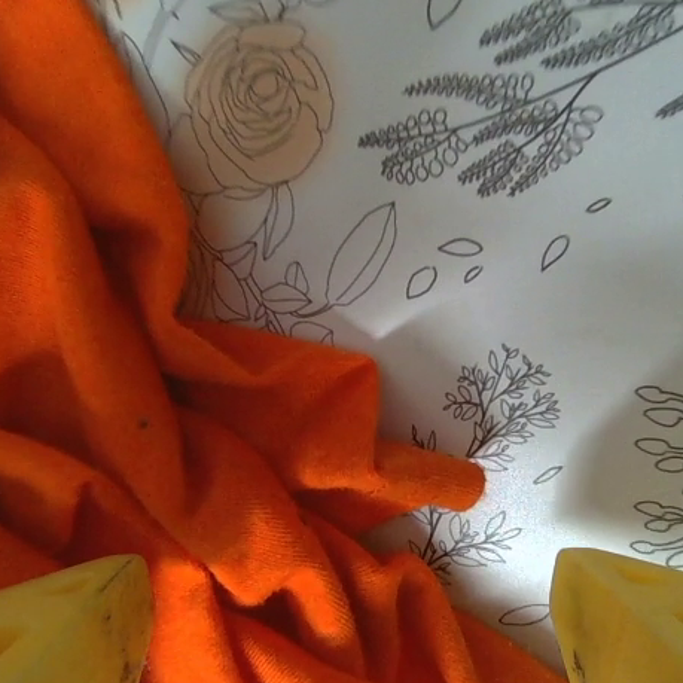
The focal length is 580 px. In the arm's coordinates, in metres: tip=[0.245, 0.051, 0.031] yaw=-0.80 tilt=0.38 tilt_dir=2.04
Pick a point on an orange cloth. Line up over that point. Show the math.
Orange cloth: at (58, 424)
Going straight down, the gripper lands at: (382, 520)
Error right in the image ≈ -0.054 m
Error up in the image ≈ 0.020 m
Image right, in the arm's axes = (cos(yaw), sin(yaw)) = (cos(-0.80), sin(-0.80)) = (0.697, -0.717)
Image up, in the arm's axes = (-sin(yaw), cos(yaw)) = (0.717, 0.697)
Move = error right · image right + error up · image up = -0.054 · (0.697, -0.717) + 0.020 · (0.717, 0.697) = (-0.023, 0.053) m
Goal = tip + move = (0.245, 0.051) + (-0.023, 0.053) = (0.222, 0.104) m
Length of the move = √((-0.023)² + 0.053²) = 0.058 m
Lined up already (within 0.02 m)? 0.058 ≥ 0.02, so no
